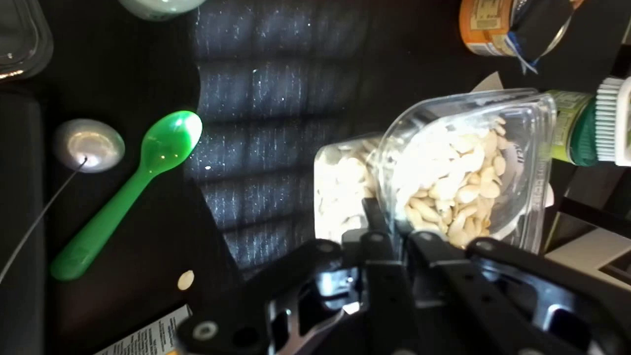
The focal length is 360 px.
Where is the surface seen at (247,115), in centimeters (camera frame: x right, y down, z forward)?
(-6.0, -5.5, 30.5)

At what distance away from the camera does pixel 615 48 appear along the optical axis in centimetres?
49.2

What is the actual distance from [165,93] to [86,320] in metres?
0.200

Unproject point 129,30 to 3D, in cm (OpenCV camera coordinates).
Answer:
(-12.9, -10.3, 24.8)

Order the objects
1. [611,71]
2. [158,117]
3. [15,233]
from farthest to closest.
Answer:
[611,71] → [158,117] → [15,233]

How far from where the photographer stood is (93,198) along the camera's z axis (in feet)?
0.860

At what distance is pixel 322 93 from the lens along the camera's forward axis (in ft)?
1.077

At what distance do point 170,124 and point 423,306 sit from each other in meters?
0.226

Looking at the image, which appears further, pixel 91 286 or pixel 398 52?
pixel 398 52

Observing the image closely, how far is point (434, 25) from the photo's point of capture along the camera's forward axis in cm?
35.6

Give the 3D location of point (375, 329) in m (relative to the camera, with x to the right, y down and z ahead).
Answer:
(0.012, 0.032, 0.077)

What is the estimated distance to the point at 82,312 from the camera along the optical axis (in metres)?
0.297

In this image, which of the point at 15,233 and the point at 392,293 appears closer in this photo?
the point at 392,293

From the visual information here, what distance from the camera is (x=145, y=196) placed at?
28.9 cm

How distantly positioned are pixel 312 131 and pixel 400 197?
190 millimetres

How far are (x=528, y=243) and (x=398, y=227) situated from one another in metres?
0.112

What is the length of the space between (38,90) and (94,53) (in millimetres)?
42

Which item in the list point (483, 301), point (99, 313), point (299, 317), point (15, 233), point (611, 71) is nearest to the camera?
point (483, 301)

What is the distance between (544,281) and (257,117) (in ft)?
0.821

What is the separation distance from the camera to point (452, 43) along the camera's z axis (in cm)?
37.2

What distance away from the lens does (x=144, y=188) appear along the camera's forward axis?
0.286 metres

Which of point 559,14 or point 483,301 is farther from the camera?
point 559,14

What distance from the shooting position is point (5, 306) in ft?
0.735
